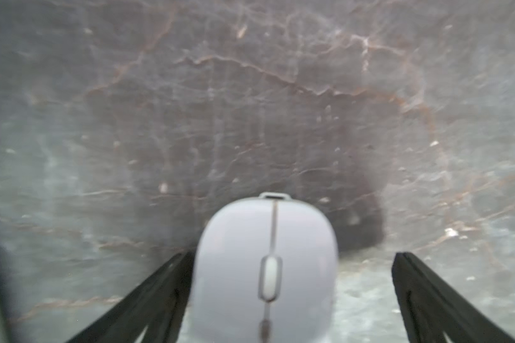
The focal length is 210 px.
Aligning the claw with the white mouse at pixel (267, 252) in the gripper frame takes 8 millimetres left and 17 millimetres up.
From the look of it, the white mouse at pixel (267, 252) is 82 millimetres from the camera.
